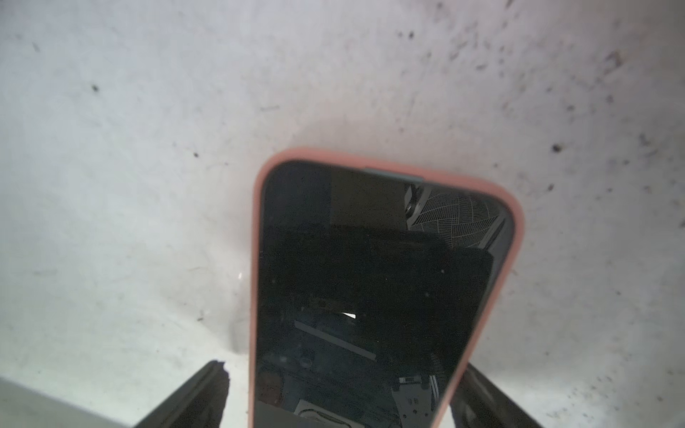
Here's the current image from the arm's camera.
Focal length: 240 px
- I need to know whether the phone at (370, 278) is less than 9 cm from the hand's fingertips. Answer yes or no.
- yes
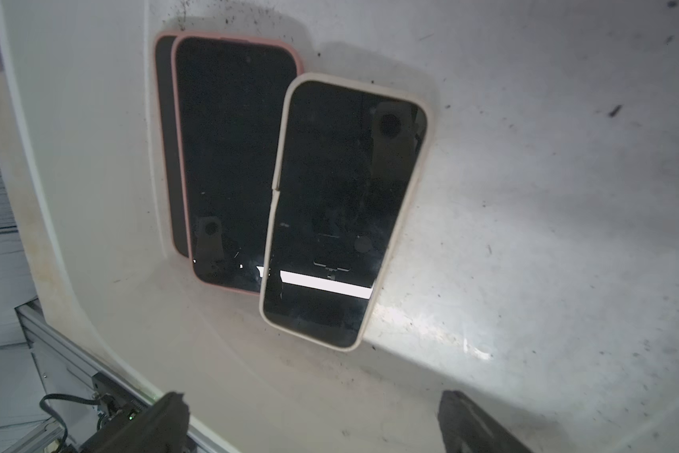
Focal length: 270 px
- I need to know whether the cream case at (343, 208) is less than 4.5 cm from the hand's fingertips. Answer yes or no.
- no
